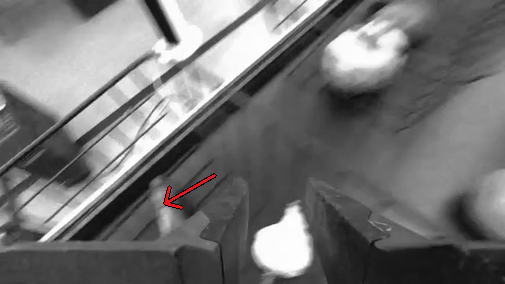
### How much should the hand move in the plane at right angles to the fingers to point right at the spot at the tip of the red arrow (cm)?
Roughly 9.8 cm to the left and 8.6 cm down.

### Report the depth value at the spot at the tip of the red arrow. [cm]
Approximately 25.1 cm.

